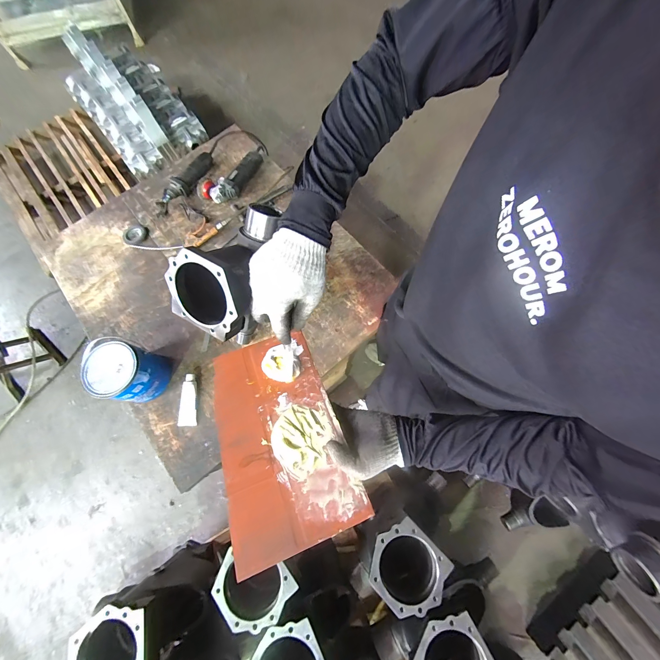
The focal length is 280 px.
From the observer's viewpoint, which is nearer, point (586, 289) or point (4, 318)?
point (586, 289)

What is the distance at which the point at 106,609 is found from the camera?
0.683 m

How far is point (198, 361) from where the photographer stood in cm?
92.1

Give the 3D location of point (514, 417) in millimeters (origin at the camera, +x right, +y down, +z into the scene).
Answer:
(243, 116, 373)

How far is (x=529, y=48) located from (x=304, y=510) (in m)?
0.499

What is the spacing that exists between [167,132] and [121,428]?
157.9 centimetres

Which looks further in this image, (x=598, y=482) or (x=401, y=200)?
(x=401, y=200)

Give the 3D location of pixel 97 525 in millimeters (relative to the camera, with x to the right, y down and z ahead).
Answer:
(-988, 830, 1201)

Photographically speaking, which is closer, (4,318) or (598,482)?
(598,482)

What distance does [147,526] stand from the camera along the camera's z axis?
1.224 m

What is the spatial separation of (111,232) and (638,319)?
1470mm

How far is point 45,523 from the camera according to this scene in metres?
1.210

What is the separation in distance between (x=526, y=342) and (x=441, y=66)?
26.5 centimetres

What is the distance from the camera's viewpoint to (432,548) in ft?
2.361

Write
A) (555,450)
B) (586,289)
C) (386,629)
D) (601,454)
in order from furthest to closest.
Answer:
(386,629), (555,450), (601,454), (586,289)

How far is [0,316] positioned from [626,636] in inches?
126.55

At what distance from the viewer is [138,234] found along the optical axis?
1094 mm

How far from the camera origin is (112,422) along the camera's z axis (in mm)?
1376

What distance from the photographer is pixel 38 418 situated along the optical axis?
1.375 metres

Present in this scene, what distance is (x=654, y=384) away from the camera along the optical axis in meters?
0.176

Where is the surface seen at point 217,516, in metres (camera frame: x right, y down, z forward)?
(-0.477, 0.790, 1.200)

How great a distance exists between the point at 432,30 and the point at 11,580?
2.102m

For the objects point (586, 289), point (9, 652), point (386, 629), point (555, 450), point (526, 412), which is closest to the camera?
point (586, 289)
